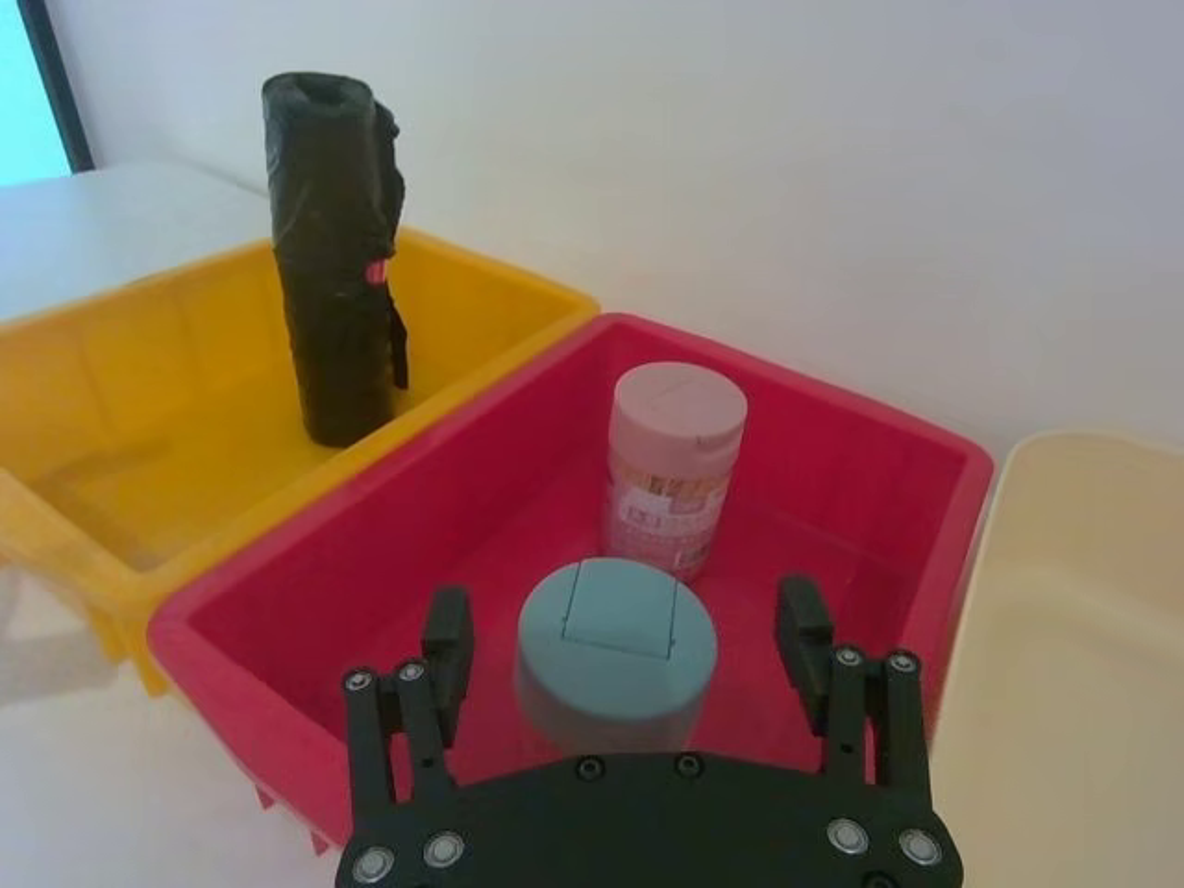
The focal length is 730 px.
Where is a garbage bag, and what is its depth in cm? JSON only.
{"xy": [335, 180], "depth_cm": 27.6}
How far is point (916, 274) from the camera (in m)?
0.351
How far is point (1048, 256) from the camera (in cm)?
31.6
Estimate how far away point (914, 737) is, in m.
0.134
